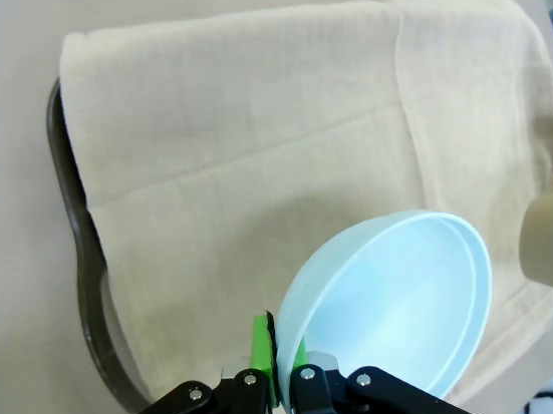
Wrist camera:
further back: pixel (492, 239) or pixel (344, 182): pixel (492, 239)
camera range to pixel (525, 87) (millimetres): 292
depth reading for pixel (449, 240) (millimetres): 157
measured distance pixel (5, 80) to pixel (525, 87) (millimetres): 420
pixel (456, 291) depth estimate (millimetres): 167
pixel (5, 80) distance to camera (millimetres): 140
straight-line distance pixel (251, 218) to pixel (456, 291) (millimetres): 114
